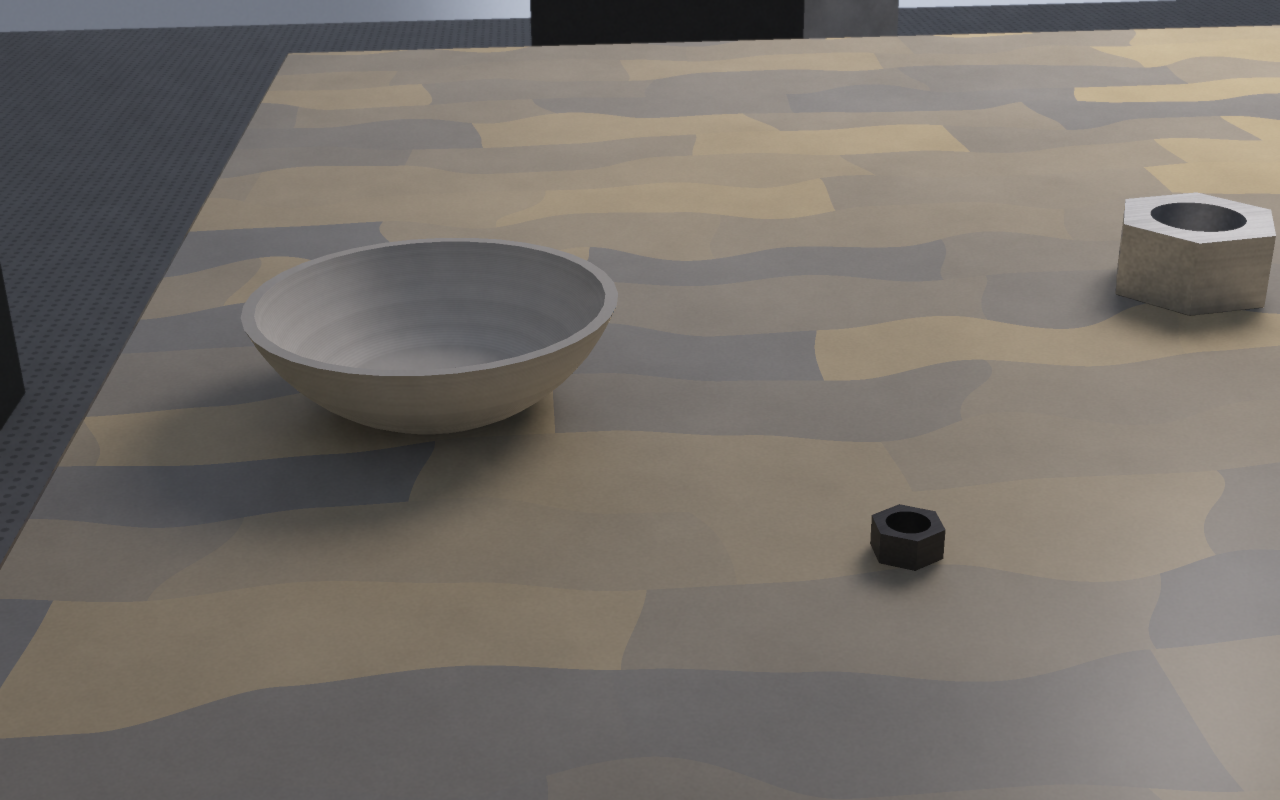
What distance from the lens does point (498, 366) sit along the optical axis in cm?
33.8

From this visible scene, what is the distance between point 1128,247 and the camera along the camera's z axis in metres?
0.431

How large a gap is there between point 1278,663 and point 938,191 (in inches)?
10.63

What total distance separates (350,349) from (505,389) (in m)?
0.066

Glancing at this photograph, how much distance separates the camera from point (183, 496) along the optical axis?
0.340 metres

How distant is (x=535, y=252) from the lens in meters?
0.404

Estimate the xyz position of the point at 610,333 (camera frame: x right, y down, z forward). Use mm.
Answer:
(-8, -17, 419)

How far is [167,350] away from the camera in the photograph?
0.412 meters

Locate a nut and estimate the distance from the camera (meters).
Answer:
(1195, 257), 0.418 meters

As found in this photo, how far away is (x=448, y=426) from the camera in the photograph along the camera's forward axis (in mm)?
354

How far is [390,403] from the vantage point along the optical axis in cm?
34.2

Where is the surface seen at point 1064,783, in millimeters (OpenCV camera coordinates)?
(67, 60, 251)

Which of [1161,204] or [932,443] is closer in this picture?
[932,443]

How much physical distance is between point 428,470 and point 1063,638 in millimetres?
140

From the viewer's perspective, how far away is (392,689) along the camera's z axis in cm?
27.6

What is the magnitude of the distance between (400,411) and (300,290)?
0.063 m

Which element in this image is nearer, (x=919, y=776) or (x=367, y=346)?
(x=919, y=776)

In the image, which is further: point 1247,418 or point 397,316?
point 397,316
